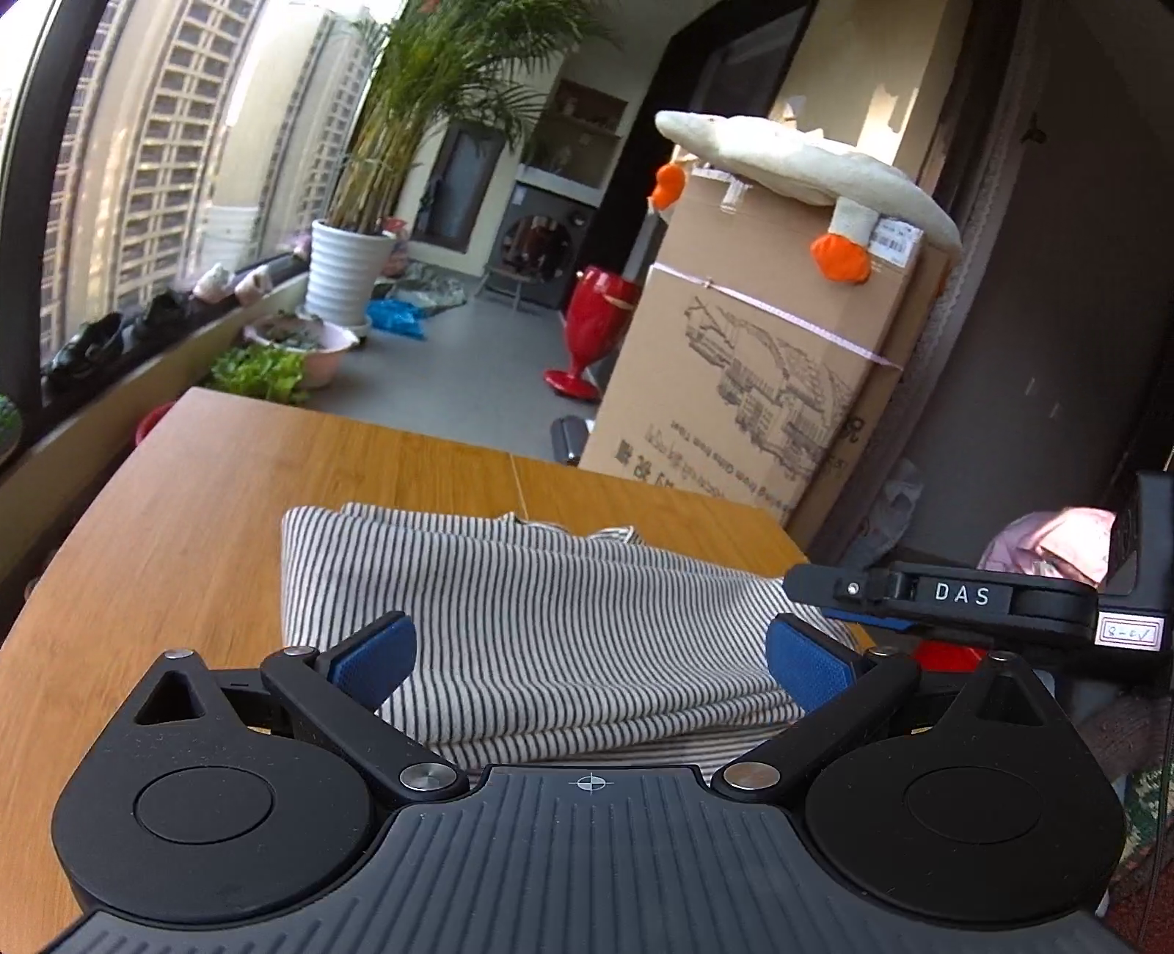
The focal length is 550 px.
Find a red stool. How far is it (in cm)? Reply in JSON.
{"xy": [594, 329], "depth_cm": 208.6}
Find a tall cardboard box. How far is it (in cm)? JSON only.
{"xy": [763, 382], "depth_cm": 80.9}
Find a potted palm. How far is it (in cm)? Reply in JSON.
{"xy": [352, 271], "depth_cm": 170.7}
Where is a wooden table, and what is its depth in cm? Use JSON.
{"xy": [221, 470], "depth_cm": 28.0}
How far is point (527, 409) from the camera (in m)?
1.98
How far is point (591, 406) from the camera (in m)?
2.20
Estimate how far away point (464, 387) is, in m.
1.95
